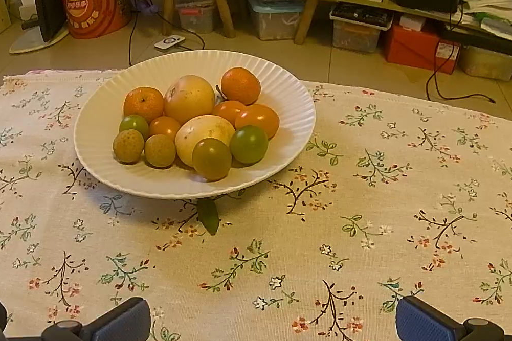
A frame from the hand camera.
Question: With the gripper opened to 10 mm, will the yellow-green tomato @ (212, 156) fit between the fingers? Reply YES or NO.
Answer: NO

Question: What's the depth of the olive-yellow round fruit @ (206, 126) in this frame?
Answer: Depth: 285 mm.

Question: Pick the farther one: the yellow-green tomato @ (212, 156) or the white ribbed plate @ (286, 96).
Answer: The more distant is the white ribbed plate.

